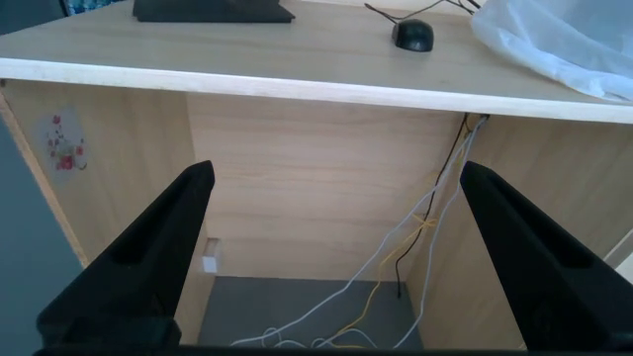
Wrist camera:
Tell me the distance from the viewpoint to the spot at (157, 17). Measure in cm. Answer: Approx. 44.2 cm
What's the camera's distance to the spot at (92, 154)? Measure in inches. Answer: Approx. 17.7 in
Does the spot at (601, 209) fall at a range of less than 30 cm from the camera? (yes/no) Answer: No
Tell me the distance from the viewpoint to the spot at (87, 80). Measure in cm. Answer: Approx. 27.7 cm
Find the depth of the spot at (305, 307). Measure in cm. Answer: Approx. 113.8 cm
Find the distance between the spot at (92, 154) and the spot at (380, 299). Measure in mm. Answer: Approx. 1018 mm
